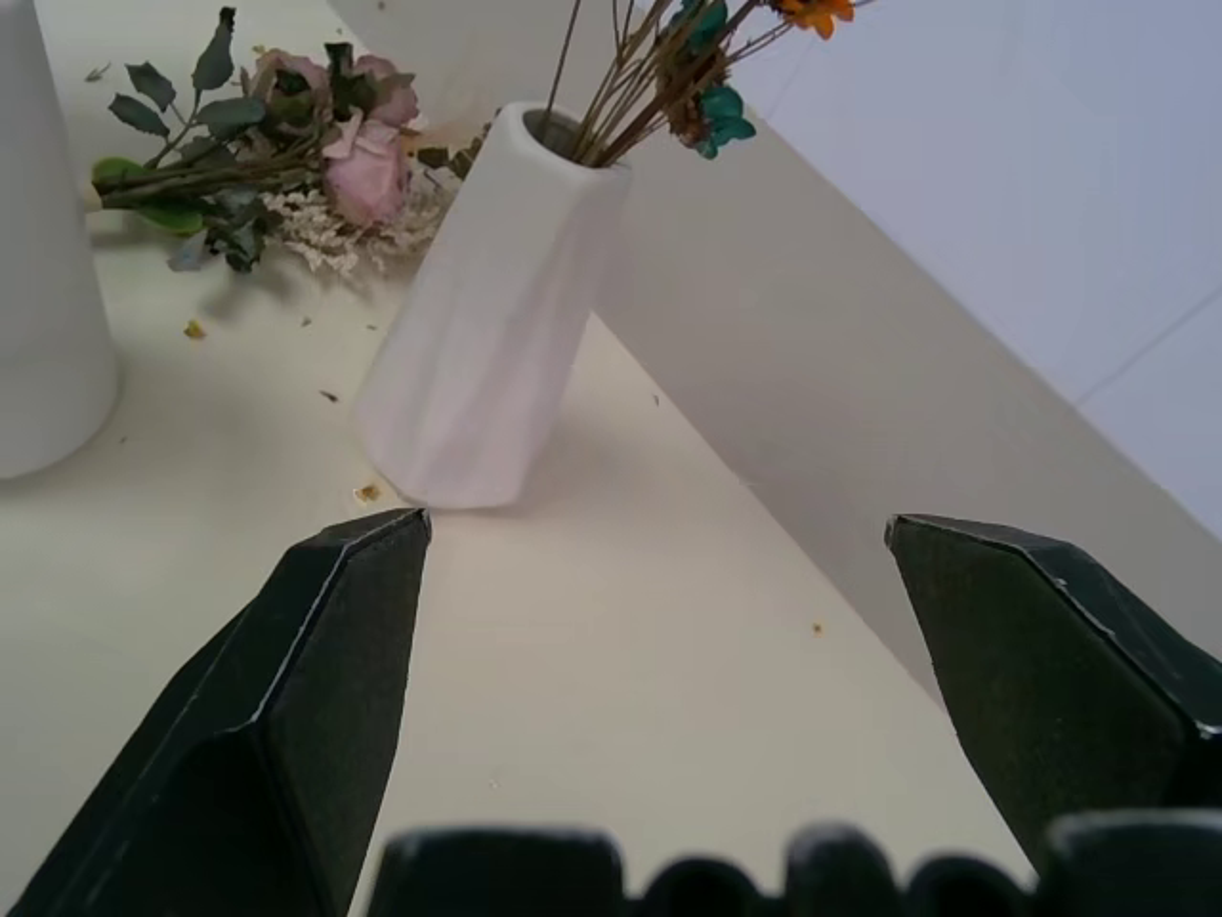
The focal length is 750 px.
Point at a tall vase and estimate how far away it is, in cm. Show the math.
Pixel: (468, 377)
Edges: (417, 275), (576, 350)
Apparent span = √((576 - 417)² + (350 - 275)²) = 176 px
Real span ≈ 6.0 cm
Depth = focal length · real span / apparent span = 750 · 6.0 / 176 = 25.6 cm
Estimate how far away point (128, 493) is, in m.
0.25
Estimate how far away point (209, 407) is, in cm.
29.1
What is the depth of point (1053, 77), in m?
0.54
